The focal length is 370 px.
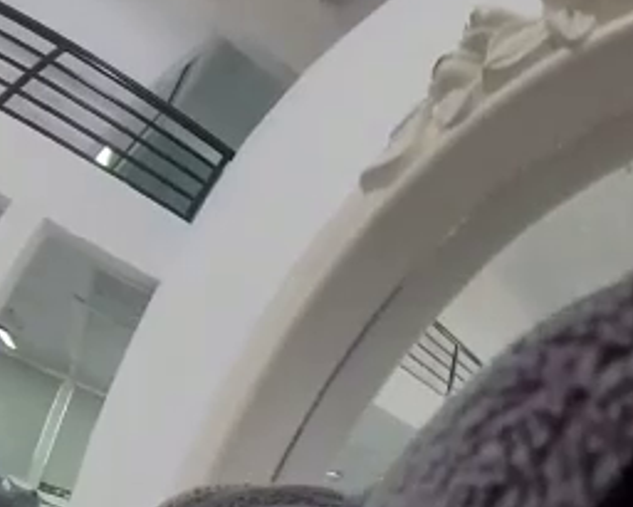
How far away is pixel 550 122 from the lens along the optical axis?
14.5cm

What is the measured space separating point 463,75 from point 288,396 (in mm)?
168

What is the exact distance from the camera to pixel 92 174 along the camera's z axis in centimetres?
236.3

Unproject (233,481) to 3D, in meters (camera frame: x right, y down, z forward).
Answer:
(-0.043, 0.105, 0.156)

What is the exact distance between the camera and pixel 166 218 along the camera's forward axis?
247.0cm

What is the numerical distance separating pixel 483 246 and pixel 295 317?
0.096 metres

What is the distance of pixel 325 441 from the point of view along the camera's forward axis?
0.176m

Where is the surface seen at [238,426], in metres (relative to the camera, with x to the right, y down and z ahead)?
(-0.038, 0.078, 0.160)

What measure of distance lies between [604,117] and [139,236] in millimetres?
2507

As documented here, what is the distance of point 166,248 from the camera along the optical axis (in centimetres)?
237.6

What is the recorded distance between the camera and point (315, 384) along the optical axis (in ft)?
0.567

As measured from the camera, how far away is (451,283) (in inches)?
7.09

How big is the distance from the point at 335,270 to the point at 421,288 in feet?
0.143

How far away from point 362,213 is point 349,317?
0.048m

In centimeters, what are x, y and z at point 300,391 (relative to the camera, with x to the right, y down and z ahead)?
(-0.9, 6.5, 17.1)

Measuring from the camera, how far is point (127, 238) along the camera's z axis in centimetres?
229.2

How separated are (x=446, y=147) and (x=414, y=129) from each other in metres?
0.025

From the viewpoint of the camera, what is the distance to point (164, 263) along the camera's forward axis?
2.325 metres
